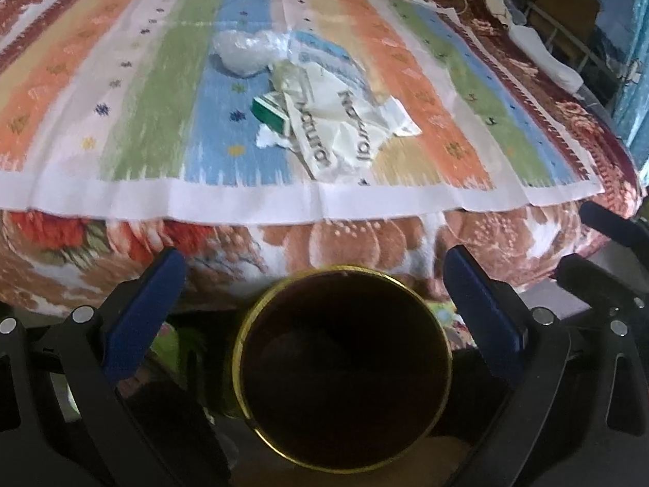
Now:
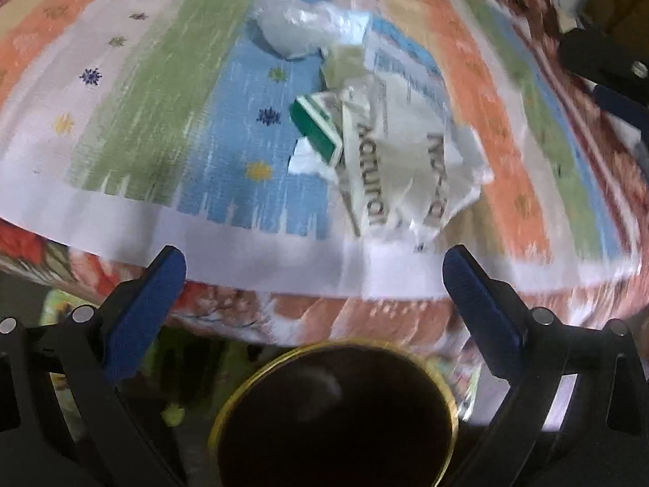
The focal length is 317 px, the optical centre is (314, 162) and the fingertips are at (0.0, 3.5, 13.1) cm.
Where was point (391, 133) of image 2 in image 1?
[316, 100]
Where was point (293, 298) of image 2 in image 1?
[275, 228]
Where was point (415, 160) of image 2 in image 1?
[336, 112]
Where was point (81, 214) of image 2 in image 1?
[114, 197]
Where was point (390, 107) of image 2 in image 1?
[312, 84]
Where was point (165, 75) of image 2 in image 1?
[157, 100]
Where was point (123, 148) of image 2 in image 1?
[137, 150]
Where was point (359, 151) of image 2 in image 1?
[301, 119]
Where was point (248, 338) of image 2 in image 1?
[249, 276]
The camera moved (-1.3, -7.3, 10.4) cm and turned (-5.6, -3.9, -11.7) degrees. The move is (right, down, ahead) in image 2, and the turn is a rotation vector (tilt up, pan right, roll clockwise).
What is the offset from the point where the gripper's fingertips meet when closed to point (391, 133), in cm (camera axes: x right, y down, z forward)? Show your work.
Match in image 1: (316, 100)
Lens distortion: small
With the camera's turn undone = (316, 100) rotated by (5.6, 3.9, 11.7) degrees = (354, 71)
Parallax in y = 71 - 133 = -62 px
Pixels from centre = 71 - 162 = -91 px
Depth = (focal length * move down - pixels from centre * move ahead) / parallax = (317 * (-7.3) - (-91) * 10.4) / (-62) = (-2314.1 - (-946.4)) / (-62) = -1367.7 / (-62) = 22.1 cm
Right of the camera = (x - centre x) * depth / focal length = (391 - 314) * 22.1 / 317 = 5.4 cm
Down from the camera = (y - centre y) * depth / focal length = (133 - 162) * 22.1 / 317 = -2.0 cm
From the fingertips = (right, down, depth) - fingertips = (5.4, -2.0, 22.1) - (0.0, 3.5, 13.1) = (5.4, -5.5, 9.0) cm
Between the fingers? no
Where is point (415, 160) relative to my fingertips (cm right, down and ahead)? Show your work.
Match in image 1: (336, 112)
Lens distortion: small
With the camera's turn undone = (336, 112) rotated by (5.6, 3.9, 11.7) degrees = (372, 87)
Parallax in y = 87 - 160 = -73 px
Pixels from centre = 87 - 162 = -75 px
Depth = (focal length * move down - pixels from centre * move ahead) / parallax = (317 * (-7.3) - (-75) * 10.4) / (-73) = (-2314.1 - (-780)) / (-73) = -1534.1 / (-73) = 21.0 cm
Right of the camera ≈ 7.0 cm
Down from the camera ≈ -0.2 cm
From the fingertips = (right, down, depth) - fingertips = (7.0, -0.2, 21.0) - (0.0, 3.5, 13.1) = (7.0, -3.7, 7.9) cm
Between the fingers? no
